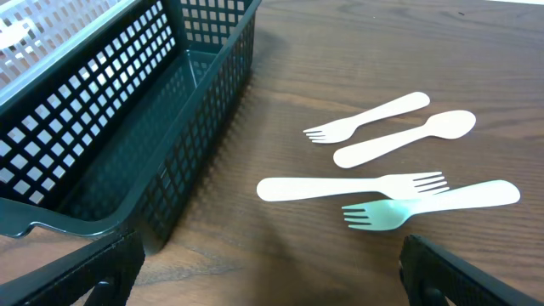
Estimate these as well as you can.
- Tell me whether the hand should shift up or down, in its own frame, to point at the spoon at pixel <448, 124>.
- down
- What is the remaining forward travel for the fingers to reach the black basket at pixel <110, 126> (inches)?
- 7.4 in
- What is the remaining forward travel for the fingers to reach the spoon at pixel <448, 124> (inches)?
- 8.2 in
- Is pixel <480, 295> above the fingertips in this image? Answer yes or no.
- no
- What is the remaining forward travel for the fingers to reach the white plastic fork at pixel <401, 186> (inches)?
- 5.5 in
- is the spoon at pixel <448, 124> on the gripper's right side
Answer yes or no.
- yes
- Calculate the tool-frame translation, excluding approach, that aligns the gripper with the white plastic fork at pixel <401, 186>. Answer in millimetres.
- right: 117 mm, down: 59 mm
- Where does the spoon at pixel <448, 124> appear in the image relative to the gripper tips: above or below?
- above
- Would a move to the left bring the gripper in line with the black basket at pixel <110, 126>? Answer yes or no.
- yes
